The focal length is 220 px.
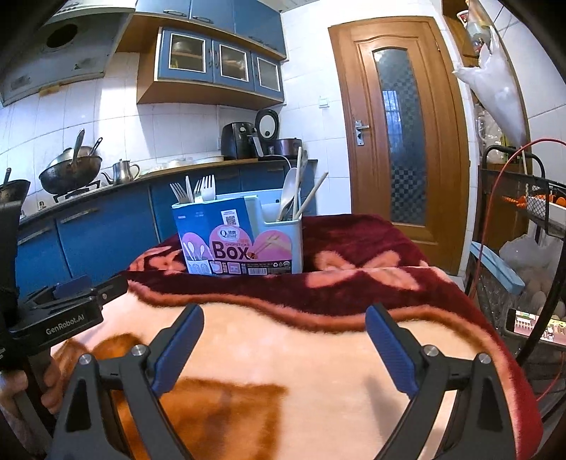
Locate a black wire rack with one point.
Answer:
[524, 219]

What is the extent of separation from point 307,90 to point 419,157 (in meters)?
0.975

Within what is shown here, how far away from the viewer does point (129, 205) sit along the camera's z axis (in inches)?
23.87

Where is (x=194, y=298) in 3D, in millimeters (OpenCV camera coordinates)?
(-111, 66, 250)

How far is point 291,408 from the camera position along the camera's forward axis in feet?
0.368

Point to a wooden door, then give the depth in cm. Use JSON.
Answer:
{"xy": [400, 142], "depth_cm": 115.3}

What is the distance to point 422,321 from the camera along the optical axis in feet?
0.542

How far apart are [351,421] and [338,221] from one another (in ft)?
1.542

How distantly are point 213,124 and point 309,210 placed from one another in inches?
38.04

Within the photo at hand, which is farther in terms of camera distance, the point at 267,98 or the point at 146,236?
the point at 267,98

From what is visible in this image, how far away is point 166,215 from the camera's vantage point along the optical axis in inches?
29.11

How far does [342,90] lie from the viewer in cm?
121.3

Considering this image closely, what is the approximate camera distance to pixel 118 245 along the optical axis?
59.0 centimetres

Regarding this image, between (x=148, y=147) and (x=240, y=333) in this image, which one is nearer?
(x=240, y=333)

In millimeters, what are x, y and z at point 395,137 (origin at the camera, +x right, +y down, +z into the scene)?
(733, -709, 1160)

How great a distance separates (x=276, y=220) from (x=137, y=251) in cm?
61.4

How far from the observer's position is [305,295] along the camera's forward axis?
0.239m

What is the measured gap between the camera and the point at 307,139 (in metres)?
1.540

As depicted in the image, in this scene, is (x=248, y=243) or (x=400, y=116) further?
(x=400, y=116)
